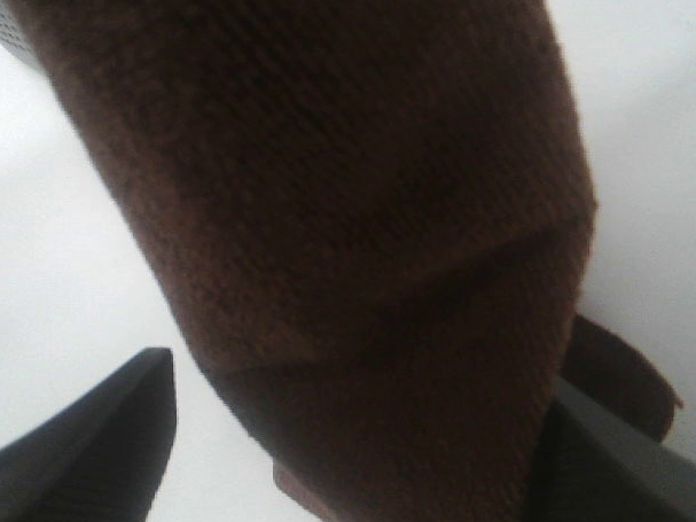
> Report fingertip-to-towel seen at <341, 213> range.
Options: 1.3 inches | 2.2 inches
2.2 inches
